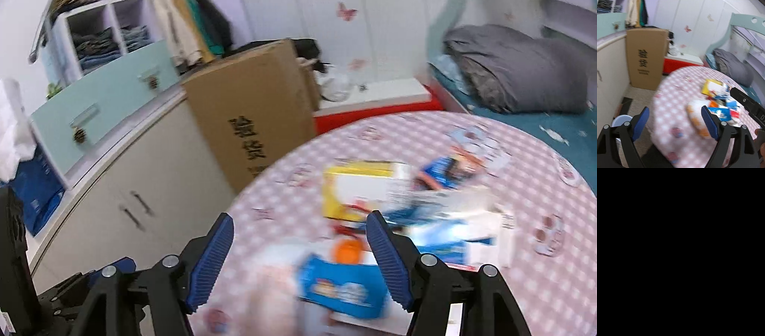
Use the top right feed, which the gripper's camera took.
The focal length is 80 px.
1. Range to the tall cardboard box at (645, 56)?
77.8 cm.
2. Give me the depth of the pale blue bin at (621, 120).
50.3 cm.
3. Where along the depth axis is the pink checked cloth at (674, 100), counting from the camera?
23.4 cm.
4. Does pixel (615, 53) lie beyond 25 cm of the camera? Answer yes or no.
Yes.
